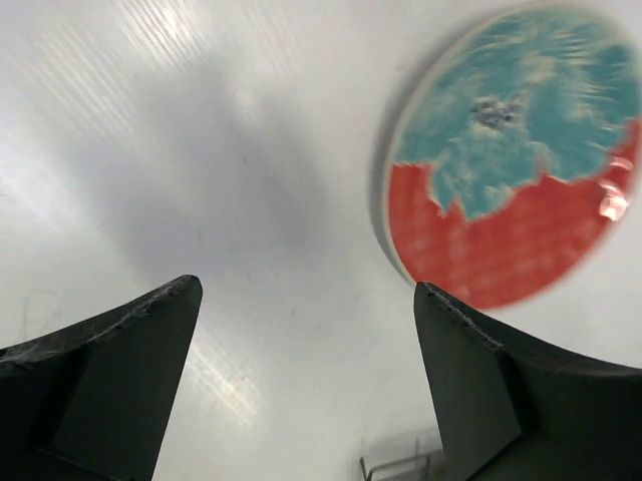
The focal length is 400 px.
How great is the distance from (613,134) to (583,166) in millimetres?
30

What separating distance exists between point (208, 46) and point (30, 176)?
120mm

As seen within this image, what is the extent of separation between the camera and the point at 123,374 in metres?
0.096

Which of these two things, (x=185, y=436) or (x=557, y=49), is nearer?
(x=557, y=49)

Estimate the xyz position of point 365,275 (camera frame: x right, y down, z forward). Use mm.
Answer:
(34, 23, 298)

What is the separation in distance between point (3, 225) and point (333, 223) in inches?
7.65

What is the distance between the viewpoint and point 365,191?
272 millimetres

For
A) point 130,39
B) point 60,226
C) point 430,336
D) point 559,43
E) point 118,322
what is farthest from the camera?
point 559,43

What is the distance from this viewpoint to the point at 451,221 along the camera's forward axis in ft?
0.945

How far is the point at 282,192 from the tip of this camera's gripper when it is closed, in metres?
0.119

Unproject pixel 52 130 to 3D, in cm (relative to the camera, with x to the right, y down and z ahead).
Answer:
(-14.2, -6.0, 20.7)

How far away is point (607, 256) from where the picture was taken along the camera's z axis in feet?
1.212

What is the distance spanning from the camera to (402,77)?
0.249 meters

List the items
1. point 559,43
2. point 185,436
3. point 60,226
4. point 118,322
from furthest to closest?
point 185,436 > point 559,43 > point 60,226 > point 118,322

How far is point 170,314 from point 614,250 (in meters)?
0.408

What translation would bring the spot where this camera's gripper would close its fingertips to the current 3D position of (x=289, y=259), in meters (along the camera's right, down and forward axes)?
(-0.016, -0.006, 0.125)

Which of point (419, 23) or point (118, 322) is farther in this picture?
point (419, 23)

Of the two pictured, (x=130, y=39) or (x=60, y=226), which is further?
(x=60, y=226)

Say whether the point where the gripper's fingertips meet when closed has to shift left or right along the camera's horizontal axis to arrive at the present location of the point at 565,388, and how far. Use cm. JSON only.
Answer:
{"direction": "right", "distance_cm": 4.2}

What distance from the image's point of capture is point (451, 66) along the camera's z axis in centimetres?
23.3

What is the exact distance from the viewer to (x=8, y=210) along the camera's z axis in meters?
0.215

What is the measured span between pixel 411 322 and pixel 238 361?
0.472ft

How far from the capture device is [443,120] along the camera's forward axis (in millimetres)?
252

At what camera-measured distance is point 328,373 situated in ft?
1.064

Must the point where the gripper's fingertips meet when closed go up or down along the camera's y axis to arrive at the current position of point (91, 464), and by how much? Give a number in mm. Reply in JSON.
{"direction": "down", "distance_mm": 31}

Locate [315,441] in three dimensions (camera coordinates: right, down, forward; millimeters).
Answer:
(-5, 176, 350)

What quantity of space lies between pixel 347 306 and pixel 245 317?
78 mm
